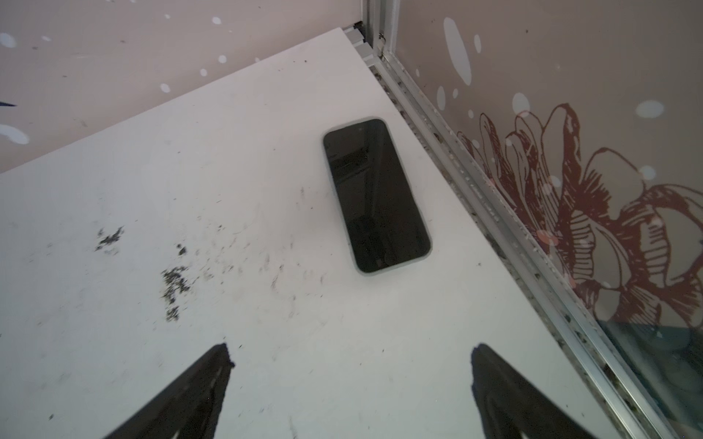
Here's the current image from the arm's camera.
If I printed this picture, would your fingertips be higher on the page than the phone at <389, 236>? no
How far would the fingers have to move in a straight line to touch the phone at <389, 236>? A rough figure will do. 6 in
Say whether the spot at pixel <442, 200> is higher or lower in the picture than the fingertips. higher
